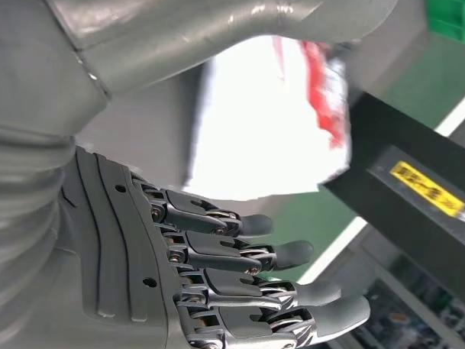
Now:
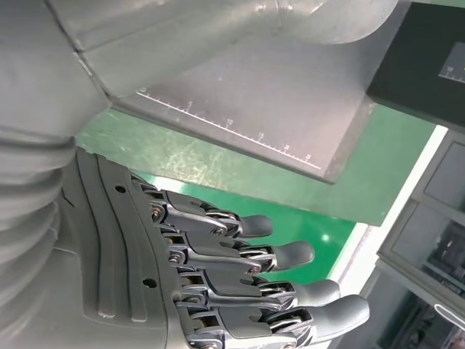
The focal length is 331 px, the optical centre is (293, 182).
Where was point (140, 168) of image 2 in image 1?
hidden
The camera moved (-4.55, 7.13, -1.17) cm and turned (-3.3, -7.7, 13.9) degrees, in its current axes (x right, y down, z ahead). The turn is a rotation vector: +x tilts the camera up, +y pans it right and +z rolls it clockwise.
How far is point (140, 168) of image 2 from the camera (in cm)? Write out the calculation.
Same point in image 1: hidden, so can't triangulate
Depth by eye ≈ 35.9 cm
